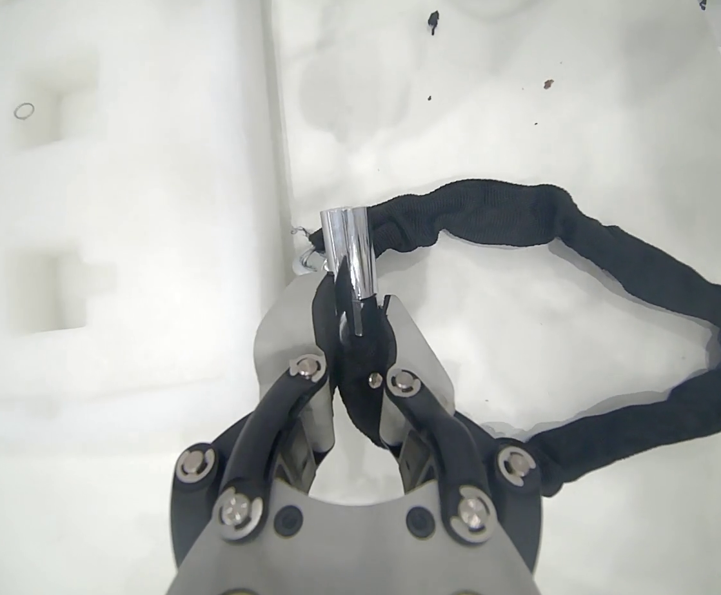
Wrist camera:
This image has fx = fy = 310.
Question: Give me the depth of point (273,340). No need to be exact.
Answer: 9cm, roughly.

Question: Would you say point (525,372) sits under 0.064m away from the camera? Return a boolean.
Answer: False

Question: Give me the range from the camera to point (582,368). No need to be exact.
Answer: Its depth is about 16cm.

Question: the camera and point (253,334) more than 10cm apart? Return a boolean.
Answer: True

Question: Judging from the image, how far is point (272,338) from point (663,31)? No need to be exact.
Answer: About 29cm, straight-line.

